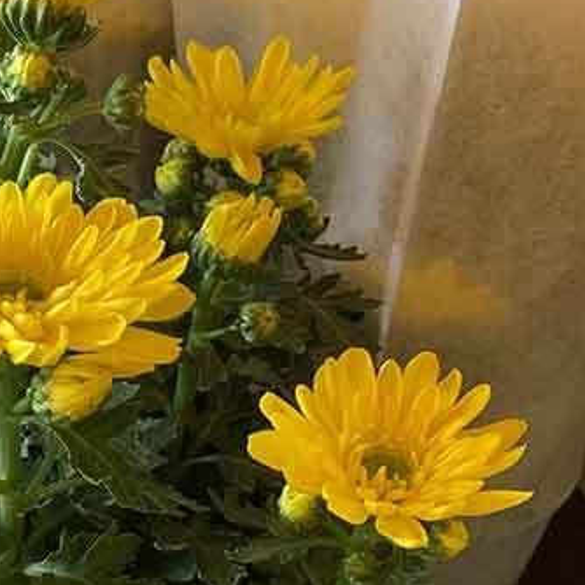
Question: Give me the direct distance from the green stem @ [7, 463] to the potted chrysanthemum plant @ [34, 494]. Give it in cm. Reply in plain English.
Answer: The distance is about 2.0 cm.

